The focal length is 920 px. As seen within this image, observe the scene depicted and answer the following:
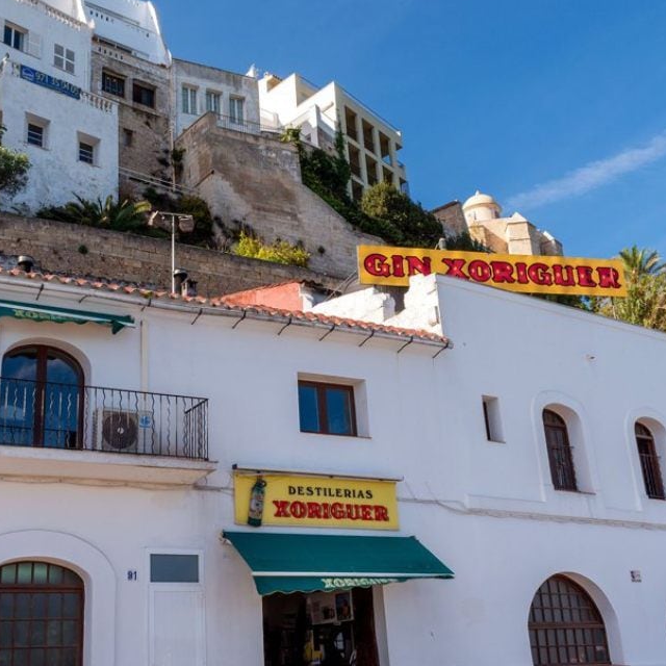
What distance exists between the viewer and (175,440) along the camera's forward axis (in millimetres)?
13030

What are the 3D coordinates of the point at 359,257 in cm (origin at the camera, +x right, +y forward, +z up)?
(54, 1881, 154)

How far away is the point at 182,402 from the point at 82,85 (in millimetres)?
32102

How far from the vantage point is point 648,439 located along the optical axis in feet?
63.8

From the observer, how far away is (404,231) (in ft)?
159

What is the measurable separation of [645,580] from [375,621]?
6.15 m

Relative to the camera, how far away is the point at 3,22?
39.8 m

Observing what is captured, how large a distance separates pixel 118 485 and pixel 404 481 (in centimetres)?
491

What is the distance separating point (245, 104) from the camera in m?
49.0

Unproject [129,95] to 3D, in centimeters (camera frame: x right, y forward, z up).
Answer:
(-989, 4492, 1156)

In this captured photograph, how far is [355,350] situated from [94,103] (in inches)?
1024

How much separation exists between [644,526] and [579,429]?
7.38 feet

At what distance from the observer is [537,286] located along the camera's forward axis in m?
20.5

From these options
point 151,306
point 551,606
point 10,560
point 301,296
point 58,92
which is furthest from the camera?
point 58,92

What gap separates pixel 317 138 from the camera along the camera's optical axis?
174 feet

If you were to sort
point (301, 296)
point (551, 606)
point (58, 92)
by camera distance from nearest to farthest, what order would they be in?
point (551, 606), point (301, 296), point (58, 92)

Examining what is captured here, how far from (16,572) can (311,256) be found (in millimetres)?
31428

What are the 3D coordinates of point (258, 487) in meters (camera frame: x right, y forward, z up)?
(-1.09, 13.55, -2.28)

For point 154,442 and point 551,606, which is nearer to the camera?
point 154,442

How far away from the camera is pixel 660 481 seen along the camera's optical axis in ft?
62.7

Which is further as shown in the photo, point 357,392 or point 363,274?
point 363,274

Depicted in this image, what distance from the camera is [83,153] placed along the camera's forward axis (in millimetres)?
36814

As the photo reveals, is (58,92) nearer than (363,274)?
No
